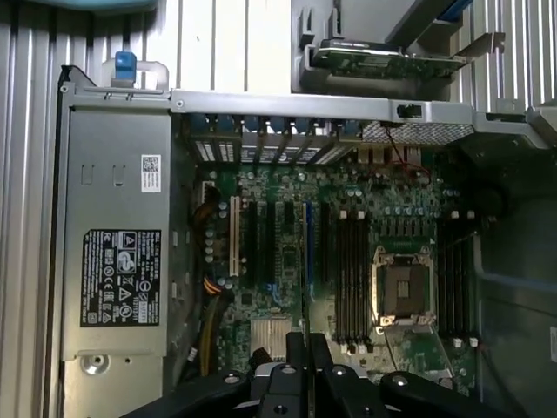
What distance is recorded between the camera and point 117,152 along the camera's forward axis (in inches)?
9.04

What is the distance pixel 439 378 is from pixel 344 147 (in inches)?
11.78

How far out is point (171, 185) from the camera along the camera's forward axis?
9.33 inches

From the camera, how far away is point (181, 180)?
11.14 inches

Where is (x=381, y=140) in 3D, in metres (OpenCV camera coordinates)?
(0.110, -0.076, 0.361)

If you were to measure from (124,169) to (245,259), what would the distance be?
0.589ft

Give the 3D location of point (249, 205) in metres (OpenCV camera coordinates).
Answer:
(-0.032, -0.009, 0.381)

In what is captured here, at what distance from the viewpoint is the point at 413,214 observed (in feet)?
1.341

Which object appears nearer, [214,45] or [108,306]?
[108,306]

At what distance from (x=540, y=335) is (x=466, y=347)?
98 mm

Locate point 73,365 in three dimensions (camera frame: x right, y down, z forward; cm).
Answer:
(-13.2, 9.8, 21.8)

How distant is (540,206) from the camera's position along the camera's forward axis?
0.322 metres

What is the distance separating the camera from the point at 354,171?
39.3 cm

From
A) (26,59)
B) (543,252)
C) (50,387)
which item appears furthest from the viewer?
(26,59)

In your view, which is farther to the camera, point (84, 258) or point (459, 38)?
point (459, 38)

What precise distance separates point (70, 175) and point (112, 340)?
112mm

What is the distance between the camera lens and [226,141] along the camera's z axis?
29.4 centimetres

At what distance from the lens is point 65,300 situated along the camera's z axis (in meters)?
0.219

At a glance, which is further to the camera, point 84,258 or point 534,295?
point 534,295

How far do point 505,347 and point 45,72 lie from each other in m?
0.593

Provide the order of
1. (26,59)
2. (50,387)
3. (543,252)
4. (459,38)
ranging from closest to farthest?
1. (50,387)
2. (543,252)
3. (26,59)
4. (459,38)

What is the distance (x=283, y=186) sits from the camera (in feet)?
1.292

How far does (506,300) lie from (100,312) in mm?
391
